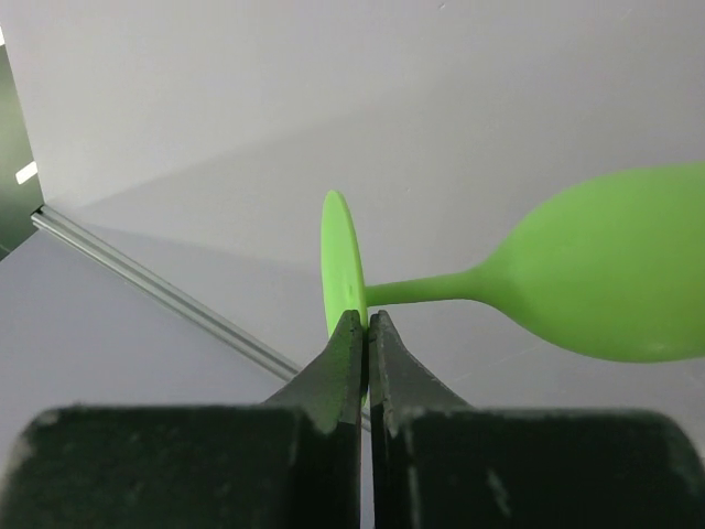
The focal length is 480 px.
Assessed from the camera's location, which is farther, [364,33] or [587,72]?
[364,33]

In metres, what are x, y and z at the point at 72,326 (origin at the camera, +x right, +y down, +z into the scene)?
(-0.456, 0.102, 0.790)

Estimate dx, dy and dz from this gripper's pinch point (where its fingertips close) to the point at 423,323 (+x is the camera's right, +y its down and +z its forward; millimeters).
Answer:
(86, 58, 452)

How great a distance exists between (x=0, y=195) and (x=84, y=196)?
831mm

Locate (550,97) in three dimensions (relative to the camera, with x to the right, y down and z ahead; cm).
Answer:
(13.8, -11.6, 32.6)

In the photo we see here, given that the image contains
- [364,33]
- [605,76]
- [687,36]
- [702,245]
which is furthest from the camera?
[364,33]

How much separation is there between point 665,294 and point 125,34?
0.51 metres

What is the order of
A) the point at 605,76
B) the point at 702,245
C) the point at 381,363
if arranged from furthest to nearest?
the point at 605,76, the point at 702,245, the point at 381,363

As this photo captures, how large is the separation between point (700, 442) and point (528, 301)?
54.5 cm

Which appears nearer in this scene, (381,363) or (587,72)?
(381,363)

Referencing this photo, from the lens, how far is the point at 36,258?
812 millimetres

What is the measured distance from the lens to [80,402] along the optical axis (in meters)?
0.75

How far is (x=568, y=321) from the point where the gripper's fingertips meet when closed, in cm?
6.6

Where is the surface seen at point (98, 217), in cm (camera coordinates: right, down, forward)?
(-41.2, -7.6, 78.8)

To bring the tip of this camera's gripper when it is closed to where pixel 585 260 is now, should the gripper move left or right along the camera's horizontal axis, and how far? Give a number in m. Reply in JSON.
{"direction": "right", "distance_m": 0.069}

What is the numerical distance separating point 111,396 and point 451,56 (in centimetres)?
72.5

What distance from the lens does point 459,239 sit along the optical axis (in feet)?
1.53

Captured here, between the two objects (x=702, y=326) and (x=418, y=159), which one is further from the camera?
(x=418, y=159)

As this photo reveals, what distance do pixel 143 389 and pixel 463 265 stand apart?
587mm

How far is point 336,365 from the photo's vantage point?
98 mm

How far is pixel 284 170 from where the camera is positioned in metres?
0.50

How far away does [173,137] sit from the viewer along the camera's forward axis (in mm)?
549

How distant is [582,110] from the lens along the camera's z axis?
32.2cm

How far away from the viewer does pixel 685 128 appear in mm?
300

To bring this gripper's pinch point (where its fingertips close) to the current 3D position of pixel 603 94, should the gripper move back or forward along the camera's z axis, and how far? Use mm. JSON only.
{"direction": "forward", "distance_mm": 159}

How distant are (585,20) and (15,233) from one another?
1.59 m

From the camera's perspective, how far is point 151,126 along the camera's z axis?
1.810 ft
